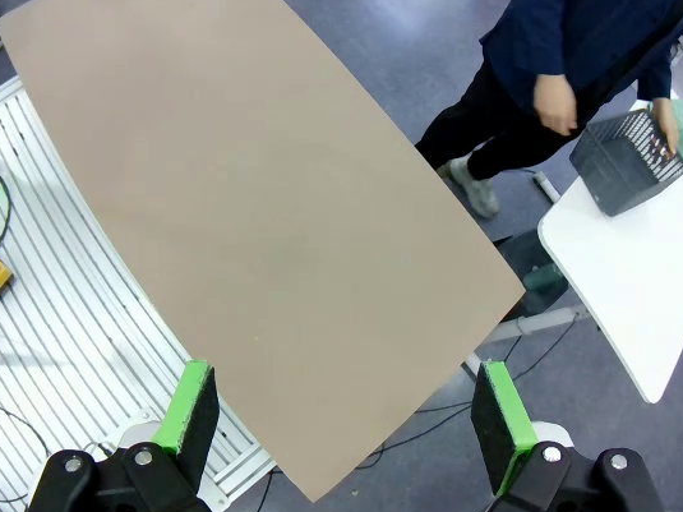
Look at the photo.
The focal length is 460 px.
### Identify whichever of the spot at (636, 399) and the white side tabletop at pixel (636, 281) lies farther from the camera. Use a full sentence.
Between the spot at (636, 399) and the white side tabletop at pixel (636, 281), the more distant from the lens is the spot at (636, 399).

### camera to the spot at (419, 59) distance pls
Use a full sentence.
Seen from the camera, the spot at (419, 59) lies at a depth of 223.0 centimeters.

